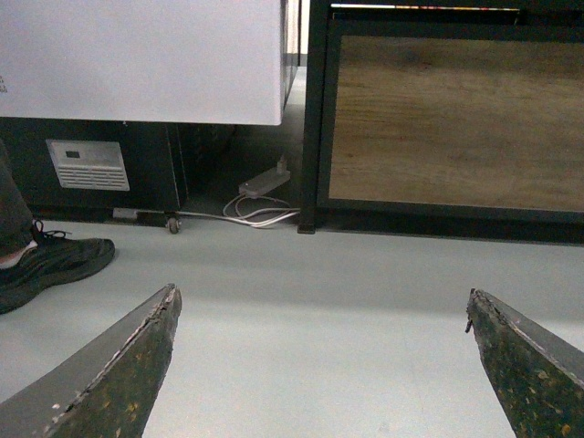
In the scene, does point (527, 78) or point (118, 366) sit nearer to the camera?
point (118, 366)

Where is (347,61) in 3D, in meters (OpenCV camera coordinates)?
(0.133, -0.386, 0.866)

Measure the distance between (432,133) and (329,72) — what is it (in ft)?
1.032

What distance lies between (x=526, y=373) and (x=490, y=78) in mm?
975

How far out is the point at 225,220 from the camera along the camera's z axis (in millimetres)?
1145

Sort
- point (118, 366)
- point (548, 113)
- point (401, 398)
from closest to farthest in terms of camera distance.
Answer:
point (118, 366)
point (401, 398)
point (548, 113)

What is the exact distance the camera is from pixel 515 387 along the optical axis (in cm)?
8.2

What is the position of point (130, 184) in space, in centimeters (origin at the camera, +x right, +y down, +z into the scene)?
(-47.1, -11.2, 106.1)

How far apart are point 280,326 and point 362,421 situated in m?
0.258

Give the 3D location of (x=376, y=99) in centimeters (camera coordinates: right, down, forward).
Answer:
(21.3, -30.9, 91.1)

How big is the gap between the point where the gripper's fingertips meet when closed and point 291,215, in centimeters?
107.8

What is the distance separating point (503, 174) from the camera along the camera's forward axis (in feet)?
3.303

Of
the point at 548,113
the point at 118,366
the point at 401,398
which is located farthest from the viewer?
the point at 548,113

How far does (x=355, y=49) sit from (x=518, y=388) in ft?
2.942

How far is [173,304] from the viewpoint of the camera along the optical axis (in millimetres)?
96

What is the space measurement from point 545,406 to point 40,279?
3.412ft

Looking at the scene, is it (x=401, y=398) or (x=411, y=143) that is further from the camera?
(x=411, y=143)

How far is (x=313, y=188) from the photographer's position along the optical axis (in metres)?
1.045

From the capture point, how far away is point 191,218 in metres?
1.153

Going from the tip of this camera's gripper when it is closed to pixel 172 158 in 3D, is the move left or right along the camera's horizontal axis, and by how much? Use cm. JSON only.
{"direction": "left", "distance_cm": 34.3}

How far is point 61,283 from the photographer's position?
0.894m

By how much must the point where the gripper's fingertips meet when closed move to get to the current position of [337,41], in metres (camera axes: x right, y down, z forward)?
(0.097, -0.444, 0.741)

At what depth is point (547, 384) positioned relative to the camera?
7.3 cm

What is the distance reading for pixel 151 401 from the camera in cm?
8.6

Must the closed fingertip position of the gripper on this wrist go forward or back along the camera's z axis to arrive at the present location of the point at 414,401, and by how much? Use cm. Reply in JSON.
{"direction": "forward", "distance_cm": 55.9}

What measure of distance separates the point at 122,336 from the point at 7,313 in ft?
3.229
